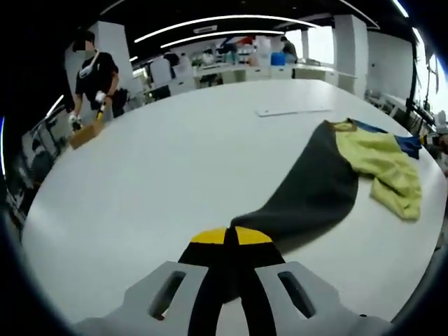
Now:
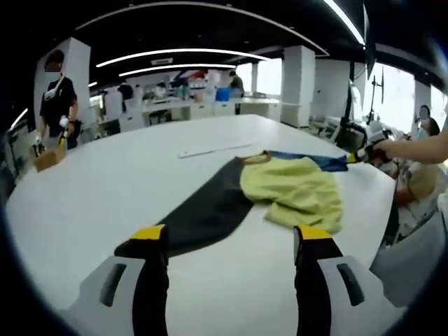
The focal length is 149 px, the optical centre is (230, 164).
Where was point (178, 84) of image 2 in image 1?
[226, 50]
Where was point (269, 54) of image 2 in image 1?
[318, 22]
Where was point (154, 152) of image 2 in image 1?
[224, 111]
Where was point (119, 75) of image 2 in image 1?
[161, 46]
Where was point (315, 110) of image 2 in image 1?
[371, 84]
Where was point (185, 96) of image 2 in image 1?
[235, 61]
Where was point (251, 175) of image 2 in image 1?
[347, 144]
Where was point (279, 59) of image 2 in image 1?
[329, 27]
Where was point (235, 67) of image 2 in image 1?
[284, 33]
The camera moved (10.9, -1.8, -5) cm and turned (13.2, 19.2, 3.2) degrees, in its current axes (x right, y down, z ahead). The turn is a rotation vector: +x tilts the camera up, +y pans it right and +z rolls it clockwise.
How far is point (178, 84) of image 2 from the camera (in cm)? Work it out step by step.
In image 1: (226, 50)
Lens distortion: too large to triangulate
Depth by eye: about 507.4 cm
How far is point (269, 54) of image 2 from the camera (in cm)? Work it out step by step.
In image 1: (318, 22)
Lens distortion: too large to triangulate
Depth by eye: about 417.5 cm
